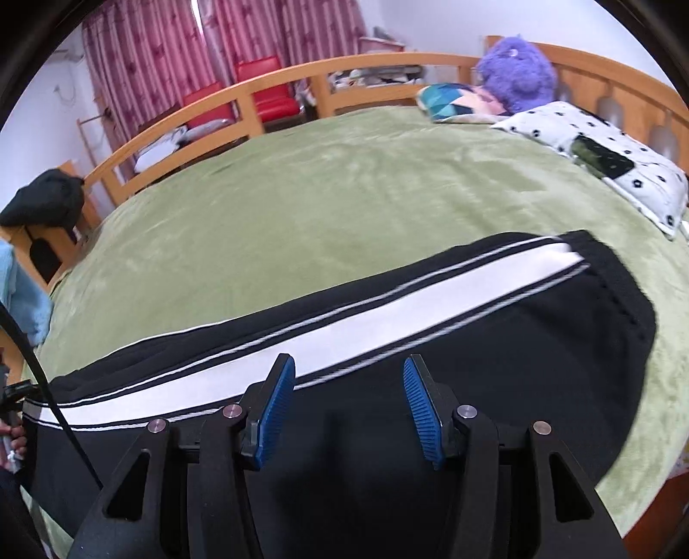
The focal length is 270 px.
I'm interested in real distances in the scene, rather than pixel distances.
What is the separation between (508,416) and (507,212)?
0.29 meters

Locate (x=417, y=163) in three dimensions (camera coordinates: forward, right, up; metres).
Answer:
(0.452, 0.131, 0.248)

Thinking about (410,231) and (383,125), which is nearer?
(410,231)

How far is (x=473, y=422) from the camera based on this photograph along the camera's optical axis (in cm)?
6.8

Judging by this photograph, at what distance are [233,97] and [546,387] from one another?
3.479ft

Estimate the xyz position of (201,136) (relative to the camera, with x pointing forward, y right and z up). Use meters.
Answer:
(1.335, -0.976, 1.038)

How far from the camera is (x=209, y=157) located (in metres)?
0.81

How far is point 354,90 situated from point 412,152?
1.845 feet

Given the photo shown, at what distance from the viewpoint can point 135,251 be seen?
18.11 inches

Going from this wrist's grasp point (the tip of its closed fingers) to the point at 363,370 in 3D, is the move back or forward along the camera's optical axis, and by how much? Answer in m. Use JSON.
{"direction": "forward", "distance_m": 0.036}

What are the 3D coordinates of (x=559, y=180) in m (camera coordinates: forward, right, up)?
(0.366, 0.415, 0.223)

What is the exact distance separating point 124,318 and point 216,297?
7.90 inches

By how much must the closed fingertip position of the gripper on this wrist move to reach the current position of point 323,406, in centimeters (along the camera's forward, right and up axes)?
(2.5, -1.7, -3.4)

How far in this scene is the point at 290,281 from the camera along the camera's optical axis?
29.0 cm

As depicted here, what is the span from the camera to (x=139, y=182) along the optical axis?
2.456 ft

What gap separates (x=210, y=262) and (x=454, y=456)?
383 millimetres

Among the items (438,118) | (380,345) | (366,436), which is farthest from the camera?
(438,118)

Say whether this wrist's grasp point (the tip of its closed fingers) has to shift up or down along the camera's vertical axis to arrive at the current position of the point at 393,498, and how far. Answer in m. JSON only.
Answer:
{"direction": "down", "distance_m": 0.074}

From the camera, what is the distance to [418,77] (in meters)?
1.44

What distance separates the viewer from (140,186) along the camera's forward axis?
0.76m

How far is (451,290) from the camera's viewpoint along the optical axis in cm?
18.4

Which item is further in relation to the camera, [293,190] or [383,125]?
[383,125]

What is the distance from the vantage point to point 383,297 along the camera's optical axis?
7.54 inches

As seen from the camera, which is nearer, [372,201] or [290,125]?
[372,201]

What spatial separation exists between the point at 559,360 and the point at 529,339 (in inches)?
1.19

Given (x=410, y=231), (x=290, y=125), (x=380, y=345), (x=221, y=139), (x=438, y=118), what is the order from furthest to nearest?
1. (x=290, y=125)
2. (x=221, y=139)
3. (x=438, y=118)
4. (x=410, y=231)
5. (x=380, y=345)

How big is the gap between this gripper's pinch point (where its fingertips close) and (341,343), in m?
0.05
